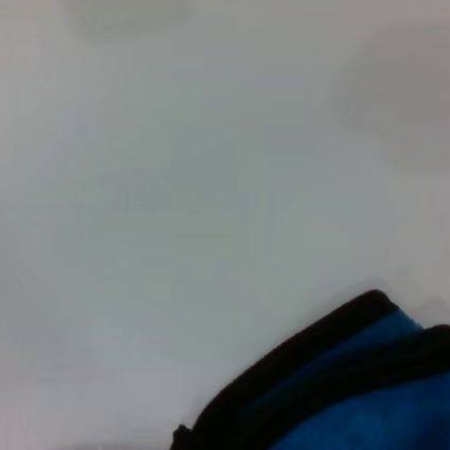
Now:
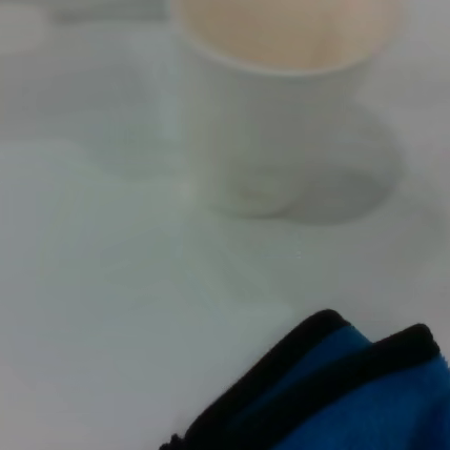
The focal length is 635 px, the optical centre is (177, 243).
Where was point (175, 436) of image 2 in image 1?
moved
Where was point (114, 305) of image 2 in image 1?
[410, 107]
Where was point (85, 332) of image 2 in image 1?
[380, 132]
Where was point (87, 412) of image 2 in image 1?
[384, 207]
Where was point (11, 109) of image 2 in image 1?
out of view
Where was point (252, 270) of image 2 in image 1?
out of view
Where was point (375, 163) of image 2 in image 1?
out of view
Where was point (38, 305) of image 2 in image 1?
[330, 103]
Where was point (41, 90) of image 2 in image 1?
out of view
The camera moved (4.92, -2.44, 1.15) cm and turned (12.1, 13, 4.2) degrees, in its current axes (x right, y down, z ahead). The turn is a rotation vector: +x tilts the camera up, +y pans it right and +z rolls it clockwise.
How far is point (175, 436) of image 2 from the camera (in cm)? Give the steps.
Match in image 1: it moved, so can't triangulate
Estimated depth: about 20.4 cm
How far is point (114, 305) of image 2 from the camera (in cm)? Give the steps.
Match in image 1: (410, 107)
Lens distortion: small
Without the rotation = (410, 107) rotated by (-12.1, -13, -4.2) degrees = (248, 237)
Parallax in x = 248 - 114 = 134 px
Pixels from centre = 248 - 177 = 71 px
Depth = (focal length * move right - pixels from centre * move ahead) / parallax = (635 * 4.92 - 71 * 1.15) / 134 = (3124.2 - 81.65) / 134 = 3042.55 / 134 = 22.7 cm
